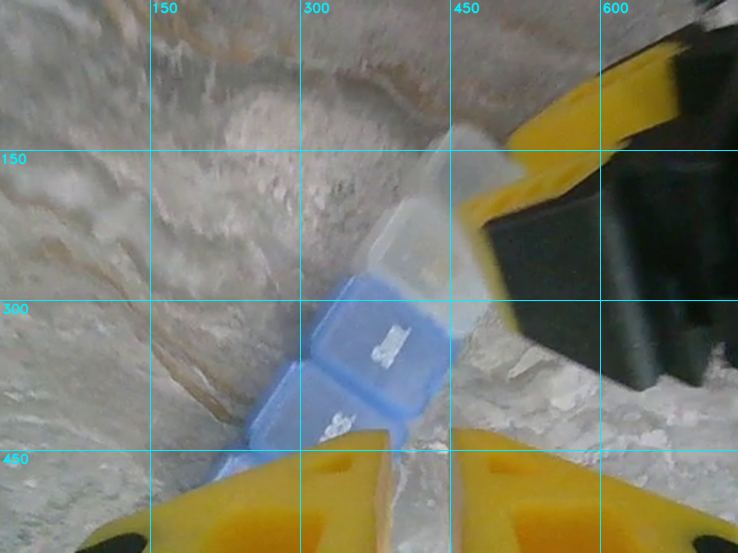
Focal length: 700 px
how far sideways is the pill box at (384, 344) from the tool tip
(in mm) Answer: 10 mm to the left
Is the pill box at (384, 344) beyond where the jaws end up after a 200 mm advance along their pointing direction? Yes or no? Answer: no
